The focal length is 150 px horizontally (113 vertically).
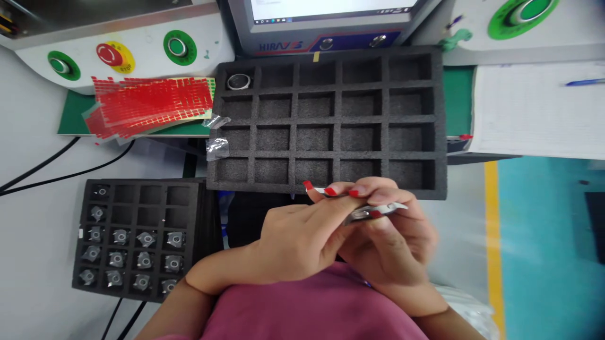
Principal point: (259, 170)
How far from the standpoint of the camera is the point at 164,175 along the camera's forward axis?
764mm

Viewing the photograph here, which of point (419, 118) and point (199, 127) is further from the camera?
point (199, 127)

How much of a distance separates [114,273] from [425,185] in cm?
68.8

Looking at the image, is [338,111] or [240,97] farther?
[240,97]

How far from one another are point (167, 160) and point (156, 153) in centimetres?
7.0

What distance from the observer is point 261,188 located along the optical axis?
9.79 inches

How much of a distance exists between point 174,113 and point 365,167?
0.367 metres

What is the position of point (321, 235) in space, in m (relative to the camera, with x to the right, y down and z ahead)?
(0.043, 0.060, 0.105)

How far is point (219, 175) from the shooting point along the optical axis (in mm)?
278

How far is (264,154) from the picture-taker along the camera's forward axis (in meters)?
0.249

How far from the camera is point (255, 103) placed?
0.848 ft

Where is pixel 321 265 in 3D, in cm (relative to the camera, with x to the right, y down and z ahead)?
(4.7, 9.7, 11.6)

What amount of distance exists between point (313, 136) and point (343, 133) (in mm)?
50

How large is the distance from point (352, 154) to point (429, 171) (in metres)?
0.113

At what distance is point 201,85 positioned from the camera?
0.291 m

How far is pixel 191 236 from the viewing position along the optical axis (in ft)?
1.117

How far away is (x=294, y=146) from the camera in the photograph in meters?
0.243

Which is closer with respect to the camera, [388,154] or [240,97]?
[388,154]

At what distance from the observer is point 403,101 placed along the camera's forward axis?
24.4 cm

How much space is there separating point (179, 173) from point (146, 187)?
48.0cm

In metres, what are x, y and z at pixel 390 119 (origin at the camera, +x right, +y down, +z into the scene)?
(0.196, -0.101, 0.228)
